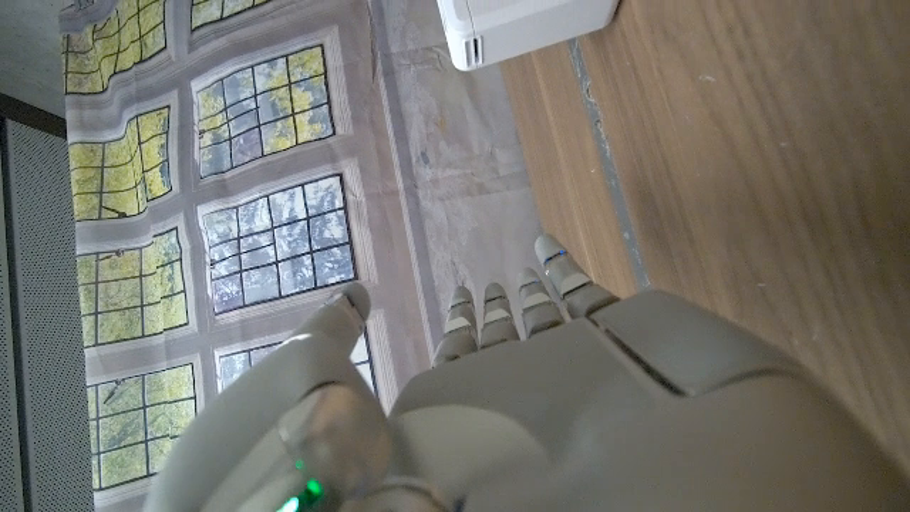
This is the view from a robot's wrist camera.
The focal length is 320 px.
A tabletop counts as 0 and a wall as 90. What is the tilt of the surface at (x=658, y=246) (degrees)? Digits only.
0
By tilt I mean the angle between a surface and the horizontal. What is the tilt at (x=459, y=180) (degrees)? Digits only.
86
